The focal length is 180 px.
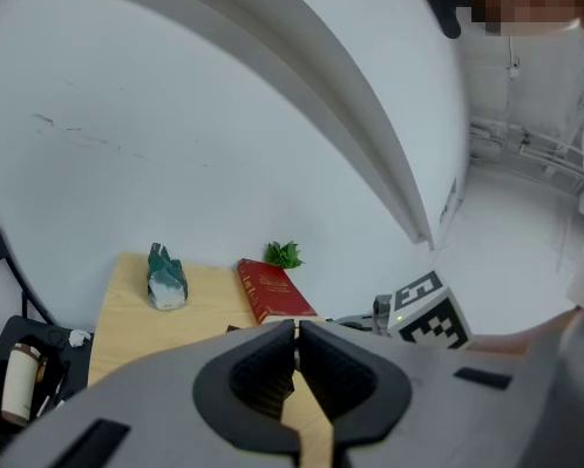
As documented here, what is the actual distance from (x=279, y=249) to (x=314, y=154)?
1.281 ft

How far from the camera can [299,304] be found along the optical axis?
0.518 m

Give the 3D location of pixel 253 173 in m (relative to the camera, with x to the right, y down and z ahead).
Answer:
(-0.119, -0.191, 0.530)

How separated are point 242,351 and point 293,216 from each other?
0.634m

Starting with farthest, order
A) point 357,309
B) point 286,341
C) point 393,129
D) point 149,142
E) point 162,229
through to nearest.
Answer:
point 357,309
point 393,129
point 162,229
point 149,142
point 286,341

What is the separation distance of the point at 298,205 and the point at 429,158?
3.041ft

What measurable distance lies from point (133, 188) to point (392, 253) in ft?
5.851

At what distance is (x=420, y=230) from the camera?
1.728 metres

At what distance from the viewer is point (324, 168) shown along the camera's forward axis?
67.4 centimetres

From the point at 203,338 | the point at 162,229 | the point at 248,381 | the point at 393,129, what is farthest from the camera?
the point at 393,129

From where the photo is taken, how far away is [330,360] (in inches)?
2.90

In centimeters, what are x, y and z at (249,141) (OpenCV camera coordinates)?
(-12.7, -27.4, 48.1)

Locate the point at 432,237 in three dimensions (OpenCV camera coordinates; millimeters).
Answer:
(1588, 43, 1690)

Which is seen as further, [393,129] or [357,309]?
[357,309]

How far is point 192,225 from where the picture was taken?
48.7 centimetres

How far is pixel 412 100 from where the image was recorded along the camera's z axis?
1.882 ft

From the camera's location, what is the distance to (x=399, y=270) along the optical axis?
74.10 inches

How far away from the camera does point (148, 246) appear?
0.429 meters

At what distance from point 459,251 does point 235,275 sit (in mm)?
2989

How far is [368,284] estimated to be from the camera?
4.764ft

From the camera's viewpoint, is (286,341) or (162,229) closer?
(286,341)

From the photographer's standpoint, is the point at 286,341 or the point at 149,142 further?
the point at 149,142

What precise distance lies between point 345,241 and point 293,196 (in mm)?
463
